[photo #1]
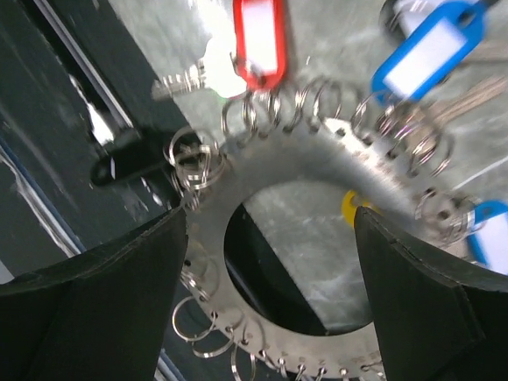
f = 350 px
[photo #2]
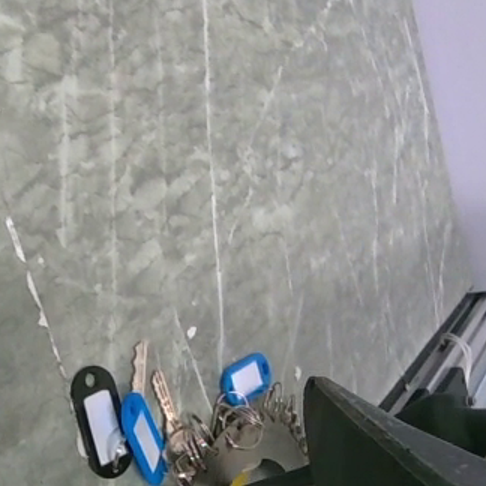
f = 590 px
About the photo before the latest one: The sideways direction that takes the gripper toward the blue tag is right.
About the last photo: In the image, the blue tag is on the left.
